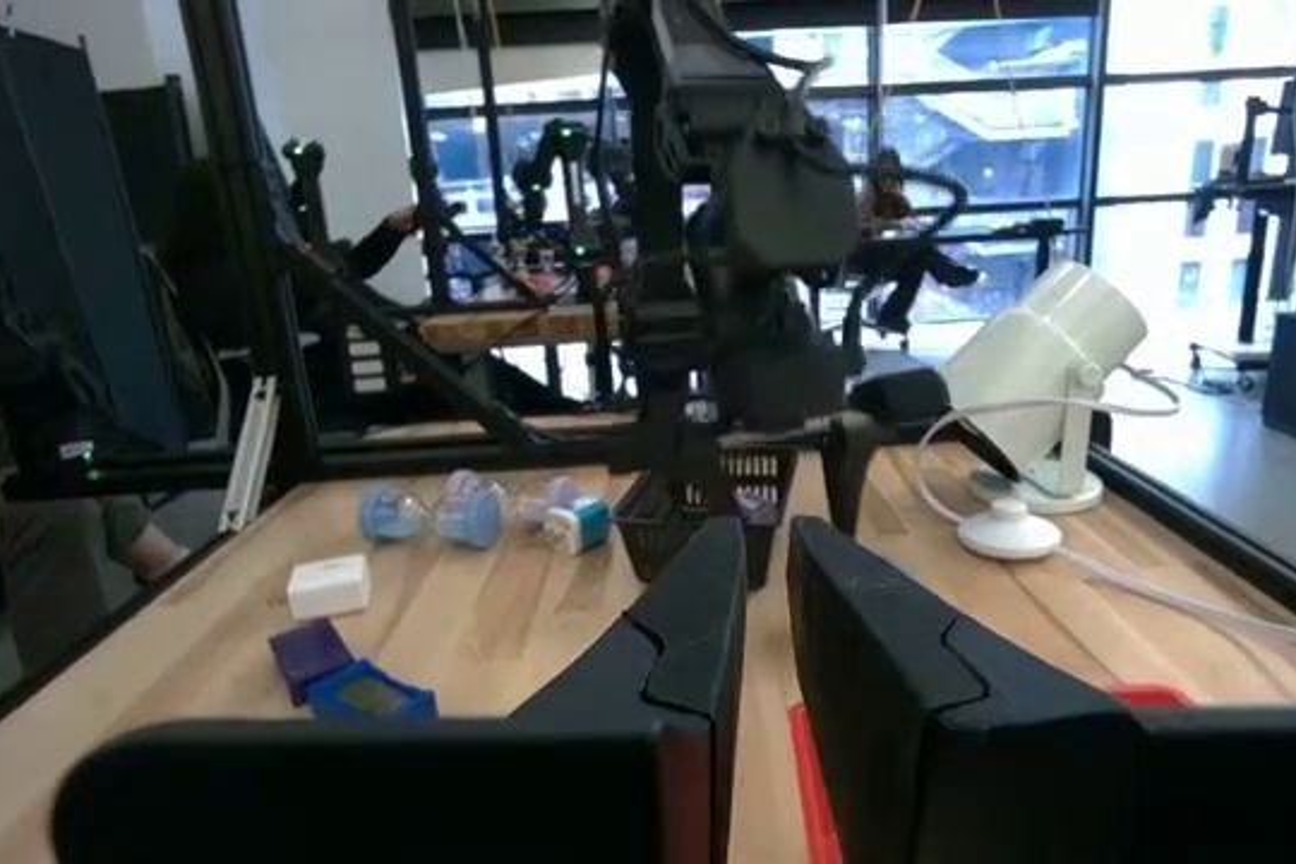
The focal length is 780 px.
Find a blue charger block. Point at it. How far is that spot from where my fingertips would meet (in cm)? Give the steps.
Where the fingertips would meet: pixel (778, 555), depth ≈ 10.9 cm
Blue charger block: pixel (358, 694), depth ≈ 39.7 cm
Ahead = object depth − fingertip depth = 39.7 − 10.9 = 28.8 cm
Right of the fingertips ≈ -18.8 cm
Down from the fingertips ≈ 12.1 cm
Straight-line distance = √(ahead² + right² + down²) = √(28.8² + (-18.8)² + 12.1²) = 36.5 cm
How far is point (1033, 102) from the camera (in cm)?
436.2
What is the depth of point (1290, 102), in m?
3.303
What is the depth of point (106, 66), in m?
3.186
